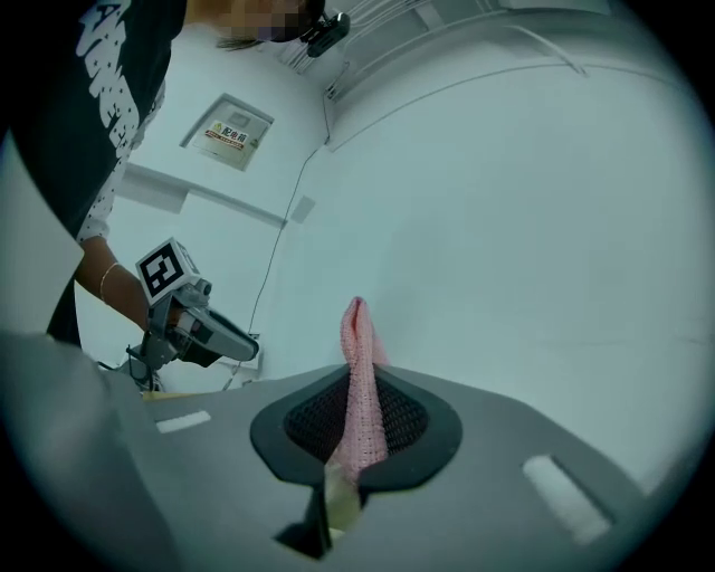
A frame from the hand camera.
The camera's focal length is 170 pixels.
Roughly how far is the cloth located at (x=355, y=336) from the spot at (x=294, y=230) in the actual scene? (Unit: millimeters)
The straight-line distance between the cloth located at (x=355, y=336) and the spot at (x=294, y=230) is 1187 mm.
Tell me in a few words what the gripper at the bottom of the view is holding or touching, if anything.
A pink textured cloth
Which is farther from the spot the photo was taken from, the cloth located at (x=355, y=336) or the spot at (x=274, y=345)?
Of the cloth located at (x=355, y=336) and the spot at (x=274, y=345), the one farther from the camera is the spot at (x=274, y=345).
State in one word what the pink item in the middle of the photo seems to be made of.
Fabric
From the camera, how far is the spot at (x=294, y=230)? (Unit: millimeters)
As far as I can tell, the spot at (x=294, y=230) is 1125 mm from the camera.
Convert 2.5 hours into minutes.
2.5 hours is 150 minutes.
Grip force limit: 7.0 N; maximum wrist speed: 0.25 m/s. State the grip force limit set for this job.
The grip force limit is 7.0 N.
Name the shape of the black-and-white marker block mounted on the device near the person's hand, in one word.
Cube
